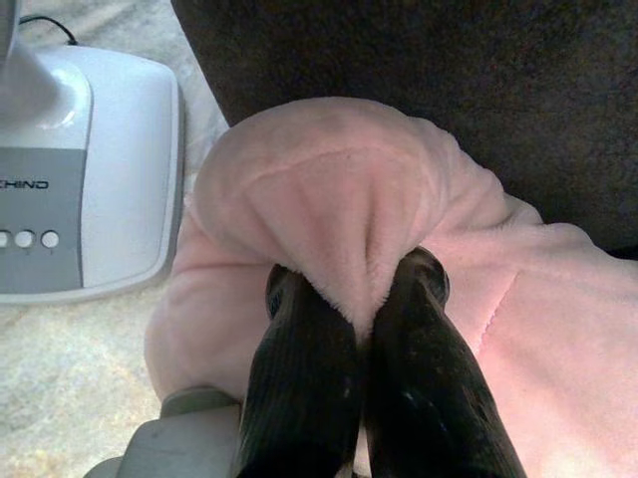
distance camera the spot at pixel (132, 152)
33.9 cm
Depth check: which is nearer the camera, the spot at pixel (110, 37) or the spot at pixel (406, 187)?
The spot at pixel (406, 187)
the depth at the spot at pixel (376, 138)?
7.2 cm
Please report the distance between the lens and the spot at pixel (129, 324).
33.8 cm
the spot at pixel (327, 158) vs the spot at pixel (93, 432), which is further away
The spot at pixel (93, 432)
